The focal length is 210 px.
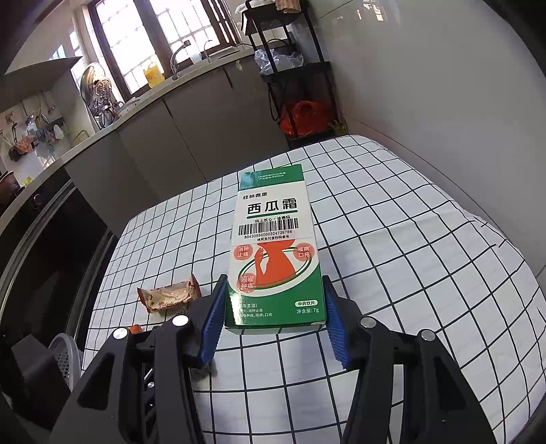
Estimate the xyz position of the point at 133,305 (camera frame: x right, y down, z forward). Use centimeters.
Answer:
(-23.6, 12.1, 28.0)

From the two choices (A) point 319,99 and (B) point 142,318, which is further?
(A) point 319,99

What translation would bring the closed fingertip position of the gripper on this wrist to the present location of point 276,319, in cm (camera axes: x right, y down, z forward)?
(0.0, 0.5, -3.4)

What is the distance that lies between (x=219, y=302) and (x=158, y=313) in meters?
0.225

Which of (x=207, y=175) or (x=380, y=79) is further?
(x=207, y=175)

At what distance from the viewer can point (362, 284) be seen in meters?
0.198

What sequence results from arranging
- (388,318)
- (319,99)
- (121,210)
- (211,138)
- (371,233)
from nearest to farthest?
(388,318)
(371,233)
(319,99)
(121,210)
(211,138)

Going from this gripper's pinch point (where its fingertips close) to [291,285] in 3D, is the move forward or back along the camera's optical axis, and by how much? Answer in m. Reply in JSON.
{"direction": "back", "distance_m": 0.025}

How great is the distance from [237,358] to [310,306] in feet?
0.450

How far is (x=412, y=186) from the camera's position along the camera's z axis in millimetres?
263

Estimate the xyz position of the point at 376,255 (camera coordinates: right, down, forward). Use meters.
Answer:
(0.114, 0.025, 0.215)

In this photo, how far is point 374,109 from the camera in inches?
18.24

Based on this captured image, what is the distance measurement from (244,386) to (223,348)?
0.160ft

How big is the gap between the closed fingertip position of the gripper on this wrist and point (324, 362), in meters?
0.094

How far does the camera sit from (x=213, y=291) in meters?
0.100

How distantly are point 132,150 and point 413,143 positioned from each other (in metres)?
1.326

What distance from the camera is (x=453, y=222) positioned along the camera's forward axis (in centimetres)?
19.5

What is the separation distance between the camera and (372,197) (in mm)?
279

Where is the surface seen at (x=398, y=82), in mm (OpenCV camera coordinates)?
(272, -329, 309)

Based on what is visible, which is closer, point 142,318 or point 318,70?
point 142,318

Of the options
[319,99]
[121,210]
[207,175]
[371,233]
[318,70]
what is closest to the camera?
[371,233]

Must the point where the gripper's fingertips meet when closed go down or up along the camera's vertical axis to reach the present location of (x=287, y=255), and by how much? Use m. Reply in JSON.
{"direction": "up", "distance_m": 0.024}

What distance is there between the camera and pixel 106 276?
14.61 inches

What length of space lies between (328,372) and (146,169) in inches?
52.40

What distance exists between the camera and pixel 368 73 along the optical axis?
0.392 metres

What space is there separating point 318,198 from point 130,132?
1174 mm

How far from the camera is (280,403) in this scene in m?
0.141
